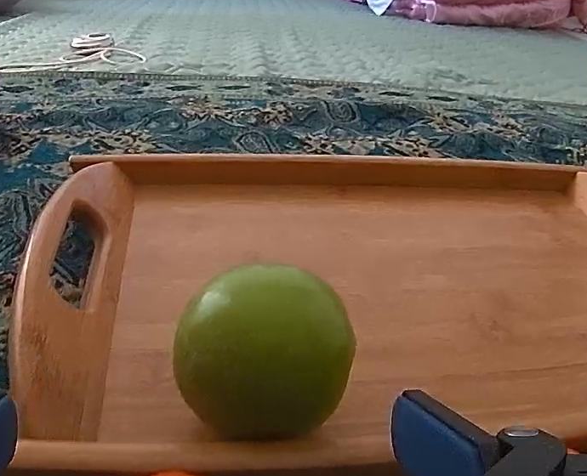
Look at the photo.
Question: How far apart, point to point, are pixel (339,179) and pixel (169,464)?
[A] 48.6 inches
[B] 22.6 inches
[C] 104.6 inches
[D] 10.5 inches
Answer: D

Question: Pixel (161,103) to pixel (187,229), how far?
[A] 20.6 inches
[B] 11.0 inches
[C] 5.9 inches
Answer: B

Question: Judging from the image, how far is pixel (443,141) from pixel (265,18)?
[A] 30.4 inches
[B] 59.8 inches
Answer: A

Question: Estimate the camera's range to pixel (161,103).
[A] 36.4 inches
[B] 23.0 inches
[C] 57.7 inches
Answer: B

